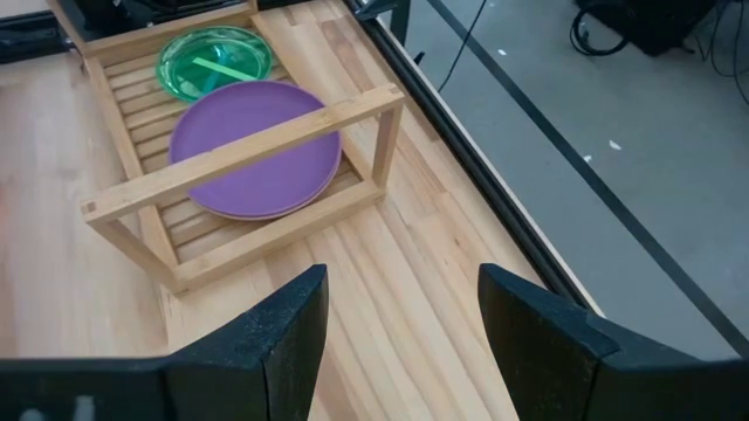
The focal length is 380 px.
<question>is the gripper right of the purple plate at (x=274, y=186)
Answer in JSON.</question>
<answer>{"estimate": true}</answer>
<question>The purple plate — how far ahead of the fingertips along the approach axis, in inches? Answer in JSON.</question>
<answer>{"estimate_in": 13.0}</answer>
